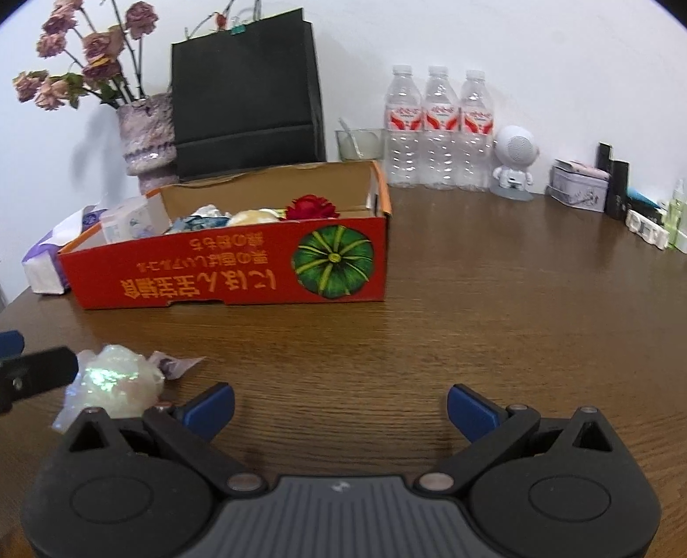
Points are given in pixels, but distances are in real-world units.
pixel (371, 168) → pixel (280, 49) length	24.6 centimetres
pixel (465, 418) → pixel (300, 320) length	15.1 centimetres
pixel (571, 248) → pixel (561, 116) length	34.5 centimetres
pixel (465, 418) observed depth	10.9 centimetres
camera range to pixel (571, 248)	33.2 centimetres
pixel (561, 116) camera distance	47.3 centimetres
